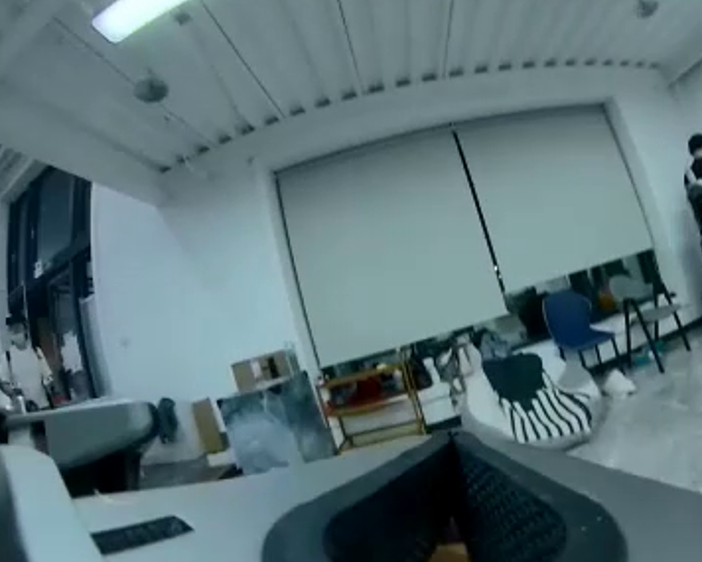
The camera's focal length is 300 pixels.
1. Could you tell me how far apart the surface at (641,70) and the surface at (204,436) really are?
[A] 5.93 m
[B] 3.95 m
[A]
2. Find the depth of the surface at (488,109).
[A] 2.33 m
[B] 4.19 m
[A]
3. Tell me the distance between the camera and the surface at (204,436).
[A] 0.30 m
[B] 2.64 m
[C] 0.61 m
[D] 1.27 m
[B]
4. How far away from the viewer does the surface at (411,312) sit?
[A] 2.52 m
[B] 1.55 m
[A]
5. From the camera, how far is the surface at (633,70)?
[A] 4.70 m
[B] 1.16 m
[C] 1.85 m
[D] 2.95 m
[C]
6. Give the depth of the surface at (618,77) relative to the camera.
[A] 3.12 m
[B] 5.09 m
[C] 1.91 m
[C]
